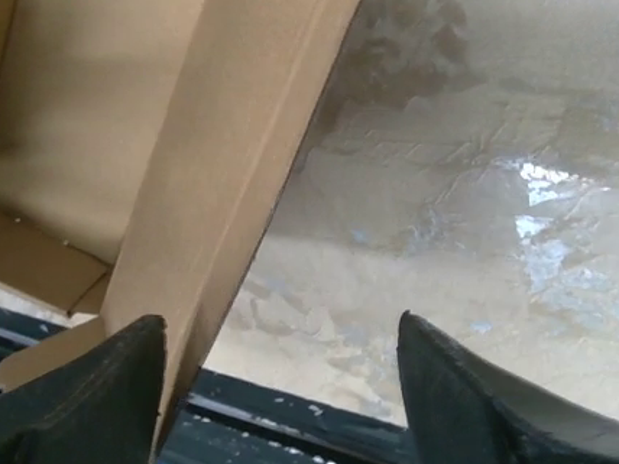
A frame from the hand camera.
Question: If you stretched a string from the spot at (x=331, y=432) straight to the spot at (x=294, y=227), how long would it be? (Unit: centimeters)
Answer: 13.0 cm

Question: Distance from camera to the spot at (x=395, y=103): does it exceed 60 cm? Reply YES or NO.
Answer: NO

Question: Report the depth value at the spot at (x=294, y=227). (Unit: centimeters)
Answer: 29.1 cm

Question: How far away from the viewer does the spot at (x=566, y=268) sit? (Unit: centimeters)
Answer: 23.7 cm

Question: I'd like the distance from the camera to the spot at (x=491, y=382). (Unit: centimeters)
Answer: 9.6 cm

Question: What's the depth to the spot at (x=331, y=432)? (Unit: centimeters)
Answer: 33.3 cm

